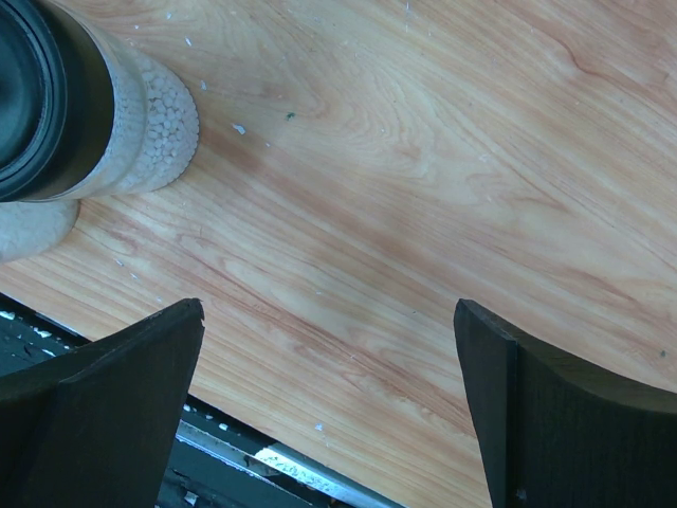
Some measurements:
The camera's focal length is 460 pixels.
What distance is there between the point at <518, 206> and the point at <39, 351> (cm)? Format: JSON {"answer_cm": 26.4}
What distance is there between the point at <197, 39> and the point at <588, 93> (cm)? Format: JSON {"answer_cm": 19.1}
What distance is there between the point at <515, 482> and the point at <183, 245> (cm)? Format: JSON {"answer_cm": 18.8}
depth check: the point at <518, 206> vs the point at <515, 482>, which is farther
Format: JSON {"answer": "point at <518, 206>"}
Guess how far the point at <197, 39> is from the lens. Measure in cm. Format: JSON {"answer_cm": 21.5}
What's the distance to the point at <243, 243> from the camera position (cm)? Format: JSON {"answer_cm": 23.3}
